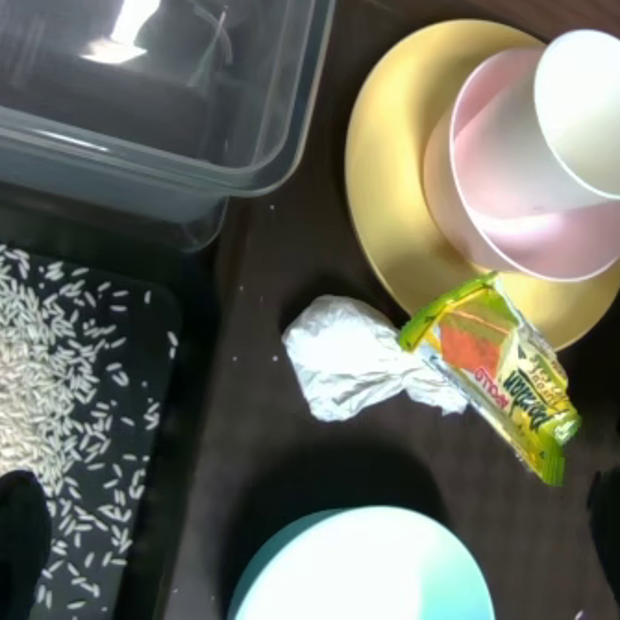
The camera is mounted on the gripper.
How far is the snack wrapper beyond where the jaws currently end, along the gripper axis (cm)? Reply in plain English. 17.1 cm in the pointing direction.
In the direction the gripper is pointing, how far off is the light blue bowl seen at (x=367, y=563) (cm)? Reply in plain English. 12.0 cm.
State whether the snack wrapper appears left or right of the gripper. Reply in plain English. Going by the photo, right.
do i go right to grab the light blue bowl? yep
up or down in the picture so the gripper points at the light blue bowl
Reply in plain English. Down, toward the light blue bowl.
